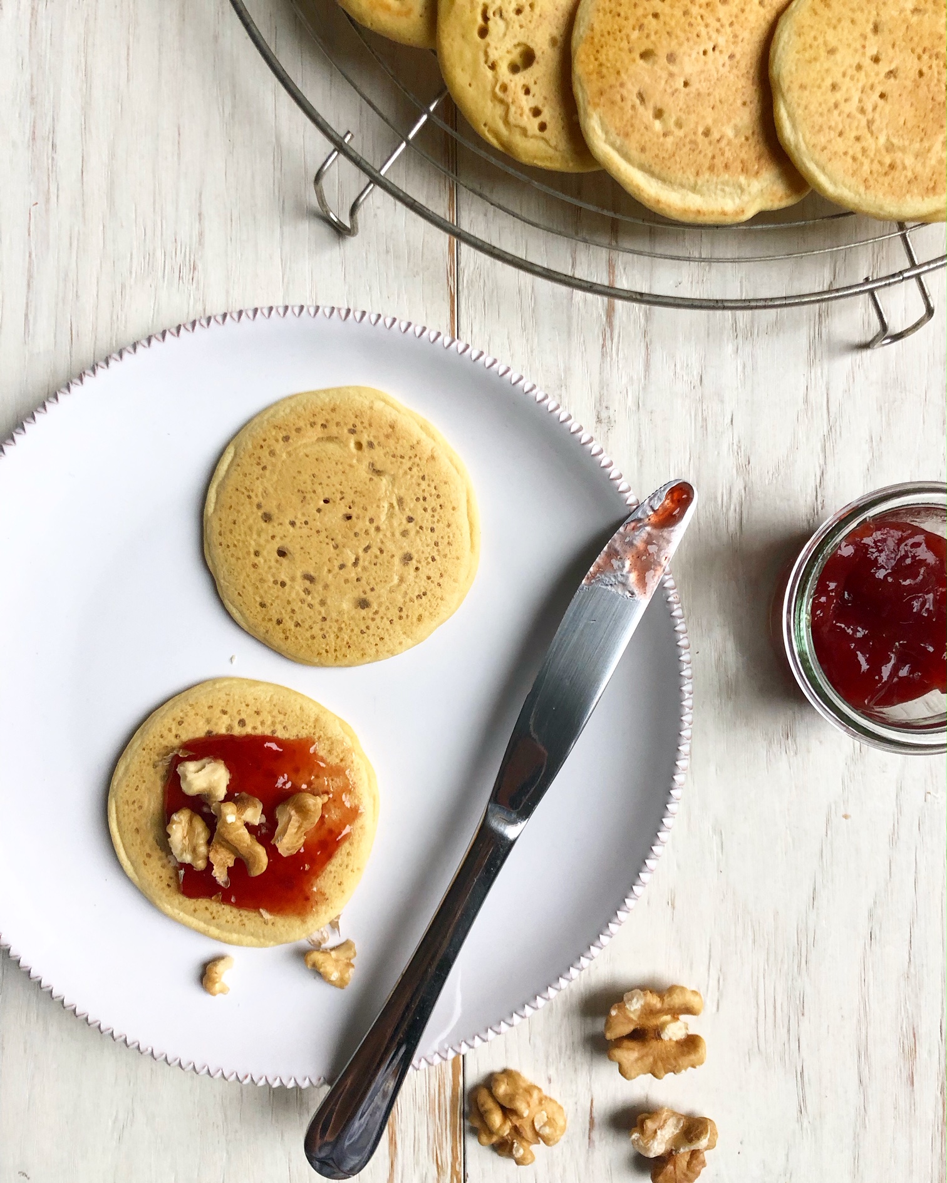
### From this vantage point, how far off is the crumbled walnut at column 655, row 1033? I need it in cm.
35.6 centimeters

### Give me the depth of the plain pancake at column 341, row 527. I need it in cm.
33.9 centimeters

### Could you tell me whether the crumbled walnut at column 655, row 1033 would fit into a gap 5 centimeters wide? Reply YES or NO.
YES

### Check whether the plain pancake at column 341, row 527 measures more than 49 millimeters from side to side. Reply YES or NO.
YES

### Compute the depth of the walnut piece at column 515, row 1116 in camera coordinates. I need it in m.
0.354 meters

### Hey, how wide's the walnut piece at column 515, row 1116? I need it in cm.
2.8 centimeters

